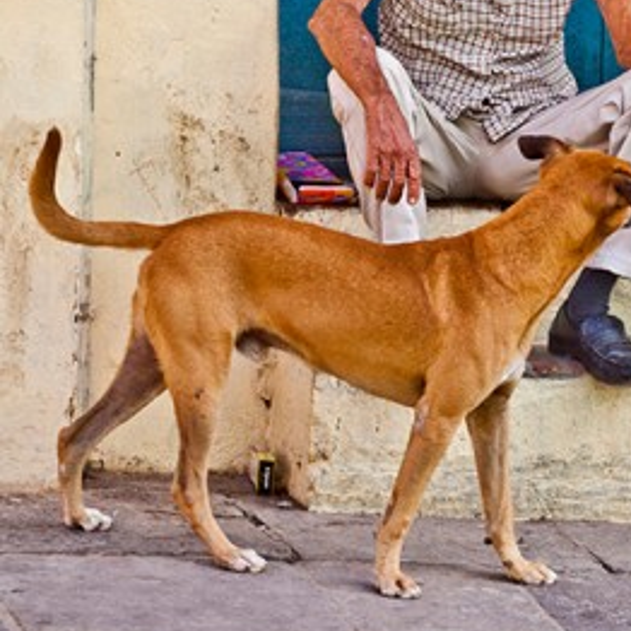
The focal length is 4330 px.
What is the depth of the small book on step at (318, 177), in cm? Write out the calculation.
Edge pixels: (279, 189), (355, 189)
Actual span ≈ 19.0 cm
Span in the image = 355 - 279 = 76 px
Distance = focal length · actual span / span in the image = 4330 · 19.0 / 76 = 1082.5 cm
